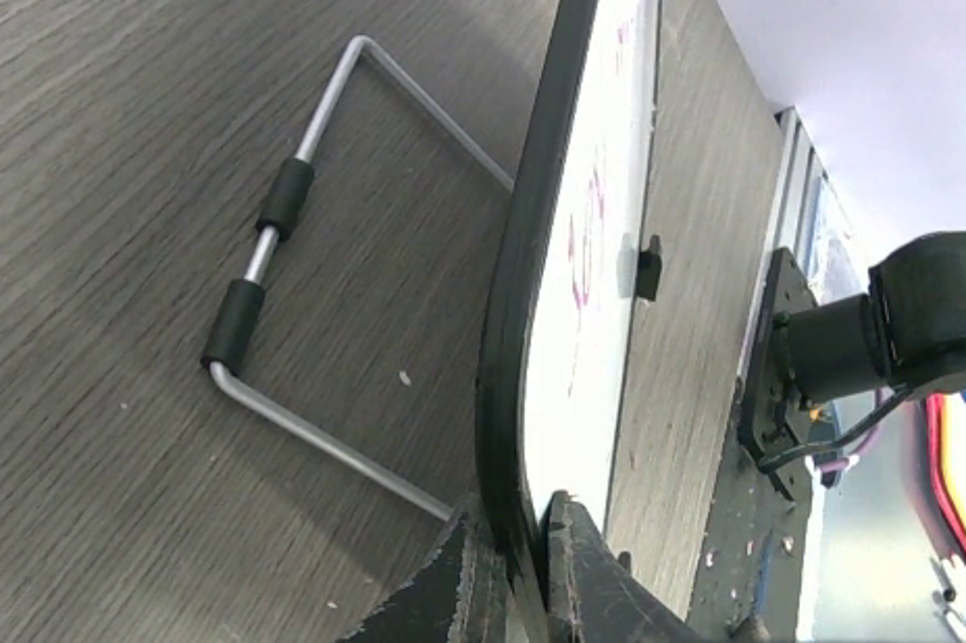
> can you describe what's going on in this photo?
a dark gripper is holding the edge of a small black-framed whiteboard with some reddish marks on it, above a grey wood-grain table. a bent metal wire stand with black sleeves sticks out from behind the board. off to the right there's a black robot-like part mounted on a plate, with a cable running from it.
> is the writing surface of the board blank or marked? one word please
marked
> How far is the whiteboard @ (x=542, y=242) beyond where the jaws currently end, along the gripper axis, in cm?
0.6 centimeters
